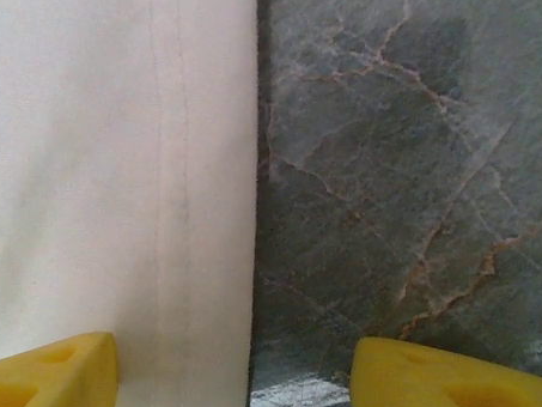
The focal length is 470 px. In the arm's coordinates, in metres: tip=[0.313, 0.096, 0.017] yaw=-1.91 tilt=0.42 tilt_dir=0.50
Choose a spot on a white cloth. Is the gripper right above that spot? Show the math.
White cloth: at (52, 48)
Spot straight below the gripper: (241, 346)
Gap right in the picture: about -0.040 m
Gap up in the picture: about 0.060 m
Picture right, in the arm's axes = (cos(yaw), sin(yaw)) = (cos(-1.91), sin(-1.91)) = (-0.333, -0.943)
Picture up, in the arm's axes = (-sin(yaw), cos(yaw)) = (0.943, -0.333)
Move = gap right * picture right + gap up * picture up = -0.040 * (-0.333, -0.943) + 0.060 * (0.943, -0.333) = (0.070, 0.018) m
Goal = tip + move = (0.313, 0.096) + (0.070, 0.018) = (0.383, 0.114) m
Length of the move = sqrt(0.070^2 + 0.018^2) = 0.072 m
Lined up (within 0.02 m)? 0.072 >= 0.02, so no
